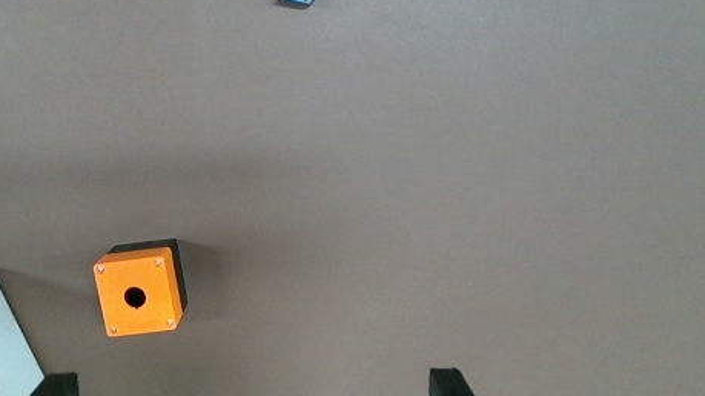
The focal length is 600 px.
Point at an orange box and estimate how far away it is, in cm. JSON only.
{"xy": [139, 277], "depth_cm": 58.0}
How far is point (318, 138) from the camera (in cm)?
61.8
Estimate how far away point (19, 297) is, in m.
0.652
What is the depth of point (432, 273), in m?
0.640
